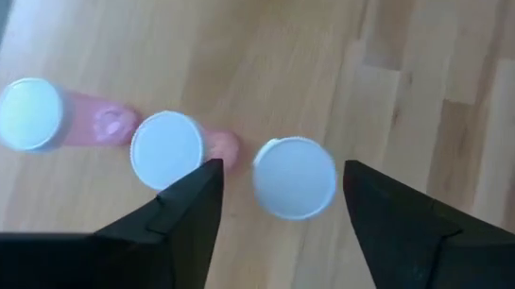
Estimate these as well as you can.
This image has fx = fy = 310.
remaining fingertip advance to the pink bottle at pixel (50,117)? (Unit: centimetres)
Roughly 0.5 centimetres.

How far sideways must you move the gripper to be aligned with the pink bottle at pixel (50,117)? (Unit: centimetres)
Best guess: 8.6 centimetres left.

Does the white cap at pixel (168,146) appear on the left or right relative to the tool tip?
It's left for the white cap at pixel (168,146).

